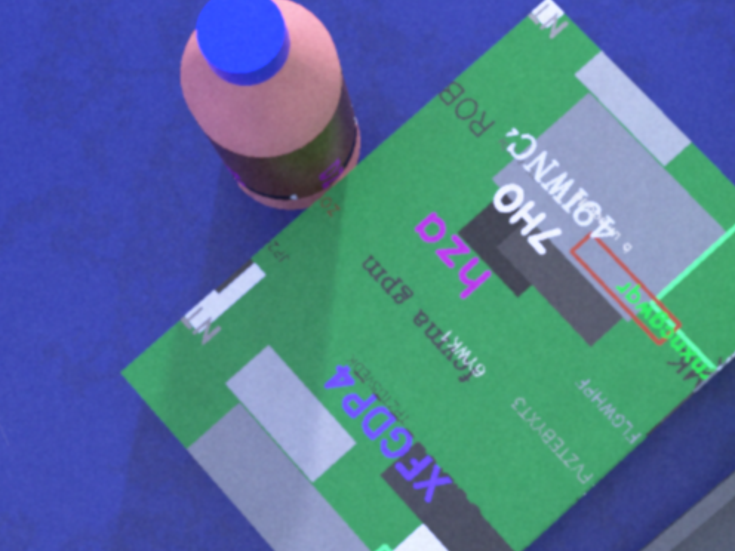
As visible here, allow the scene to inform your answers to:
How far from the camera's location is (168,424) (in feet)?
1.833

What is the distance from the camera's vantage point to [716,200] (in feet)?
1.832

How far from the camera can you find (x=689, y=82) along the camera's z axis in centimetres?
60.0

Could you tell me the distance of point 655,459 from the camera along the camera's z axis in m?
0.568

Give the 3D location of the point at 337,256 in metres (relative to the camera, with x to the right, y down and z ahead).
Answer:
(-0.012, -0.007, 0.567)

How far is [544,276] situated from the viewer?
21.97 inches

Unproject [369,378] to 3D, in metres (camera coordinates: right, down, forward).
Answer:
(0.001, 0.040, 0.556)

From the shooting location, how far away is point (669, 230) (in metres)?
0.558

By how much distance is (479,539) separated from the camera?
0.539 metres

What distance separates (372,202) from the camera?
1.871ft

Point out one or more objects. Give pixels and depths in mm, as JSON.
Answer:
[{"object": "bottle", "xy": [270, 97], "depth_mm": 502}, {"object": "book", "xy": [469, 332], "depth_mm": 556}]
